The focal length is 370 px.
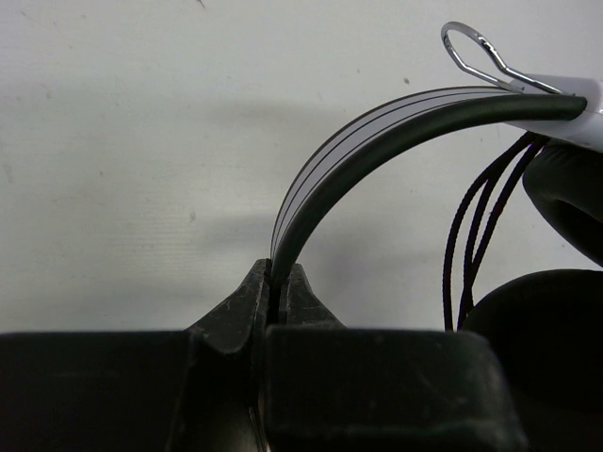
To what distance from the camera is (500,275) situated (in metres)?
0.384

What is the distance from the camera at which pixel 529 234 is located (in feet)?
1.337

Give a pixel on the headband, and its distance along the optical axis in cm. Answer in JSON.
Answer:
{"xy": [367, 141], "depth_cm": 10.7}

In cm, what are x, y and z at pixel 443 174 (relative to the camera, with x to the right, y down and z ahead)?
(15.0, -5.5, 37.2)

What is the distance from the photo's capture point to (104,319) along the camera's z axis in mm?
249

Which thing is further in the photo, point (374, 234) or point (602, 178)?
point (374, 234)

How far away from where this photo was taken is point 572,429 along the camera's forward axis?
0.455 ft

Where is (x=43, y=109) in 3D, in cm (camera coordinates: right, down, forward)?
(-17.1, -8.2, 25.0)

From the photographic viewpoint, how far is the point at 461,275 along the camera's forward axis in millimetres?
362

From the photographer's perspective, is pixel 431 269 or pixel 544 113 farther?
pixel 431 269

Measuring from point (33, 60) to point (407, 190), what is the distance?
31.5 centimetres

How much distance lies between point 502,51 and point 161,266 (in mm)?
442

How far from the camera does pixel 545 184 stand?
0.442ft

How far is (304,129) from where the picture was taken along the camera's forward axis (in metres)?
0.320

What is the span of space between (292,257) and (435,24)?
0.391 m

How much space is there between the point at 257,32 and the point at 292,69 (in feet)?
0.138

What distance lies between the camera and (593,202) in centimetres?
12.1

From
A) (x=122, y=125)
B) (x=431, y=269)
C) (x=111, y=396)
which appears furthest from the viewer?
(x=431, y=269)
